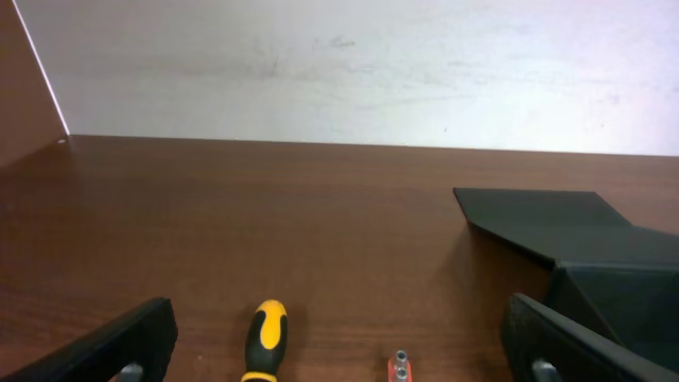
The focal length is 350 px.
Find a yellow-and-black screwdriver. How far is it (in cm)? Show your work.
Position in the image: (267, 333)
Endpoints: (247, 339), (285, 344)
Apparent size = sqrt((285 - 247)**2 + (344 - 339)**2) = 38 px
Physical size ~ 2.7 cm
Distance from the camera = focal length * physical size / apparent size = 350 * 2.7 / 38 = 24.9 cm
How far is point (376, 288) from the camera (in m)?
0.331
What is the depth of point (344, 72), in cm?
56.5
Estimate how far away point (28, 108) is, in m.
0.571
